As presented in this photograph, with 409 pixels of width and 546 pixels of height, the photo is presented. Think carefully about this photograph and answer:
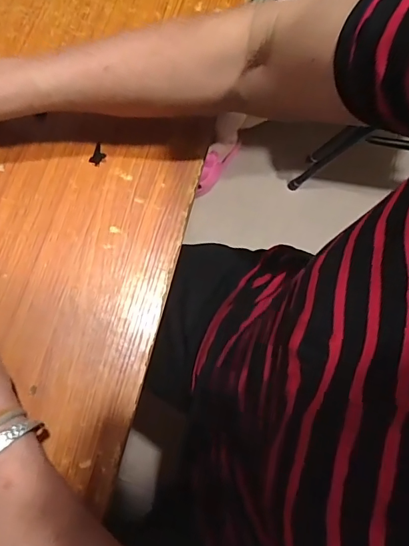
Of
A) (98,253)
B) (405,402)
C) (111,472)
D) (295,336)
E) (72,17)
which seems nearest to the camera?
(405,402)

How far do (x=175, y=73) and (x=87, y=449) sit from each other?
0.303 m

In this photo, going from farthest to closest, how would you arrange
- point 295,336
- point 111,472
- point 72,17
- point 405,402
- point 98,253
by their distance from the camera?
1. point 72,17
2. point 98,253
3. point 111,472
4. point 295,336
5. point 405,402

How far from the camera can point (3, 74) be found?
31.0 cm

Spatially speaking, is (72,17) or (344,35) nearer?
(344,35)

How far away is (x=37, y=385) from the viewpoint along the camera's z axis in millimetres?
335

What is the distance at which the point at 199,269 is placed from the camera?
20.39 inches

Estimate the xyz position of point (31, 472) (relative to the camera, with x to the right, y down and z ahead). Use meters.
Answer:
(-0.112, 0.126, 0.257)

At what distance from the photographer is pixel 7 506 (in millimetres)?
243

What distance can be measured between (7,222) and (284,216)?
889mm

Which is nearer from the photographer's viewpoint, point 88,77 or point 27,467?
point 27,467

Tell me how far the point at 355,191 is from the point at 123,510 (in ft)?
2.838

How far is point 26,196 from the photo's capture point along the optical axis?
0.376 meters

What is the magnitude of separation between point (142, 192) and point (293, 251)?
0.712ft

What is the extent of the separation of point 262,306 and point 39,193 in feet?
0.806

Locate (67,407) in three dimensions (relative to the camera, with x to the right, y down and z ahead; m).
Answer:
(-0.115, 0.111, 0.336)

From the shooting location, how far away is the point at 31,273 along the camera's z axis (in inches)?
14.11

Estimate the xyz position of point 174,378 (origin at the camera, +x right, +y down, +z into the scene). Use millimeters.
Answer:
(-42, 124, 509)

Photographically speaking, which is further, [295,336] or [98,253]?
[98,253]

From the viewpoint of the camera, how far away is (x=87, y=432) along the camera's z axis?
1.095 feet

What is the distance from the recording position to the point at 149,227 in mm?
393

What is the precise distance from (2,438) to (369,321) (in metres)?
0.234

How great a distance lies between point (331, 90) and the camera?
11.39 inches
